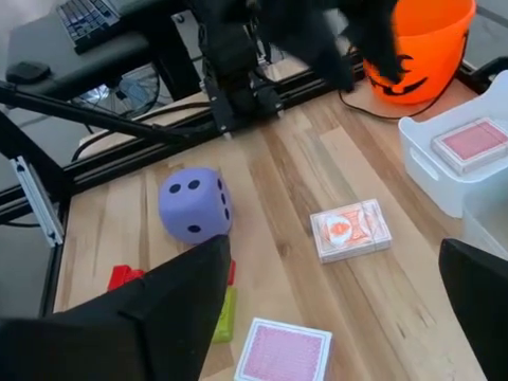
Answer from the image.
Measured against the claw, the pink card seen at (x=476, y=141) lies right.
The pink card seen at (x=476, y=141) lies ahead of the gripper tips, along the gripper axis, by 38cm.
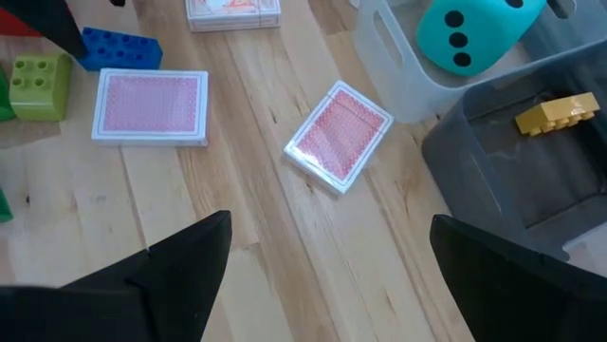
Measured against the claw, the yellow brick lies right.
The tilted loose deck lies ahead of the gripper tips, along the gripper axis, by 18cm.
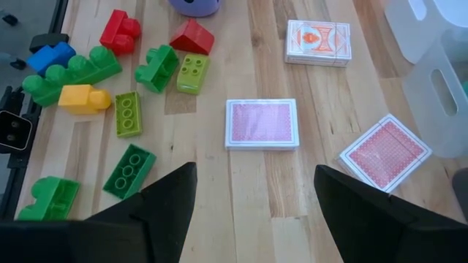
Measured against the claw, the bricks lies left.
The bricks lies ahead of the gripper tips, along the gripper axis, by 16cm.
